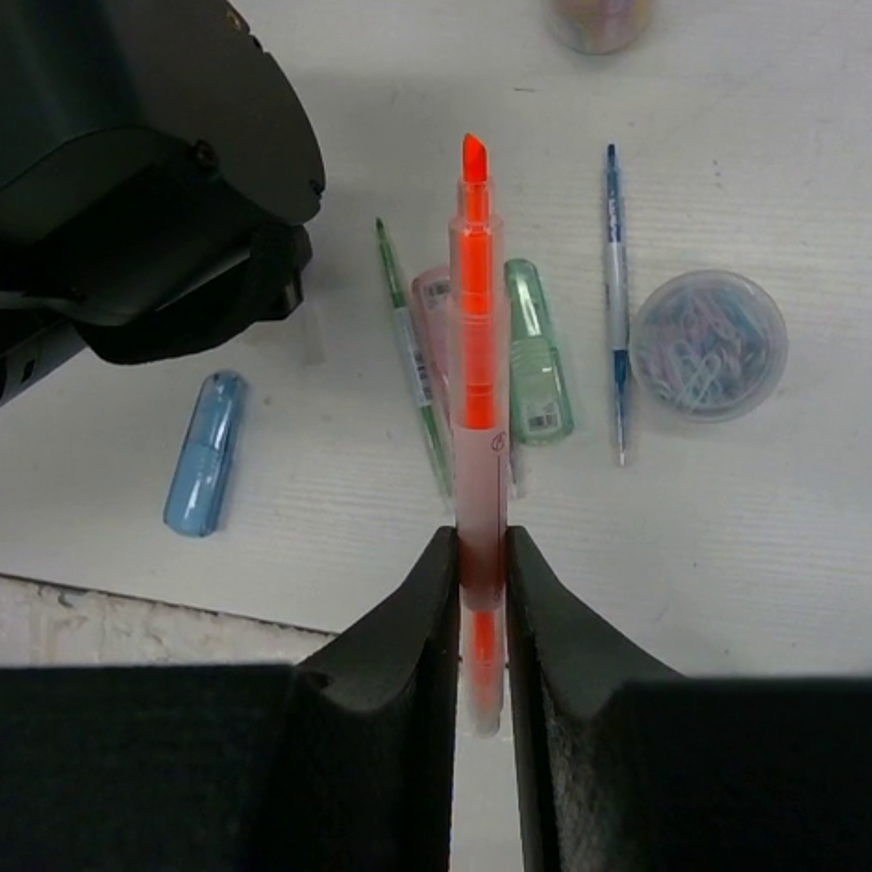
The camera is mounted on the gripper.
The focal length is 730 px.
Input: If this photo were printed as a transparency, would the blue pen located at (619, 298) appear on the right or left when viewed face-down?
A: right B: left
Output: B: left
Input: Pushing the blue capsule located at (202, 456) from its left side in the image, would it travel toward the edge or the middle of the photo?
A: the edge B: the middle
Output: B: the middle
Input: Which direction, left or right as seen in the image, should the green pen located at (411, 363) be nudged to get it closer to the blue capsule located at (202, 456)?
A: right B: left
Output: B: left
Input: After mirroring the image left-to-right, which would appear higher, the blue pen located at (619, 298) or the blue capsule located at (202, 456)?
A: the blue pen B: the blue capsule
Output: A: the blue pen
